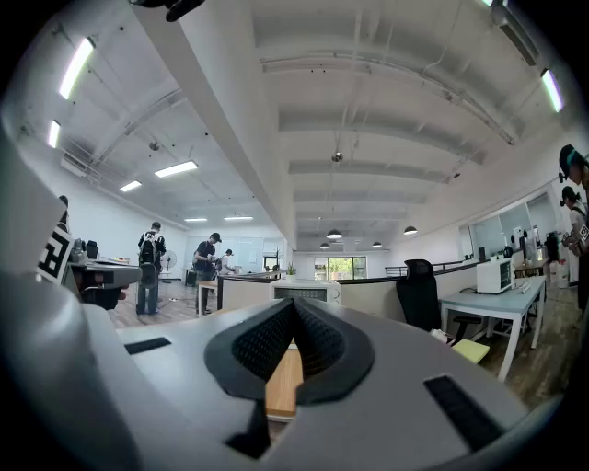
Q: Order the oven @ (303, 292) and pixel (330, 134) by distance to the camera: which is closest? Answer in a sentence.
A: The oven @ (303, 292) is in front.
Q: Please verify whether the lens is less than 5 feet from pixel (407, 160). (yes/no)
A: no
Q: Say which is more distant from the camera: pixel (357, 115) or pixel (323, 160). Answer in a sentence.
A: I think pixel (323, 160).
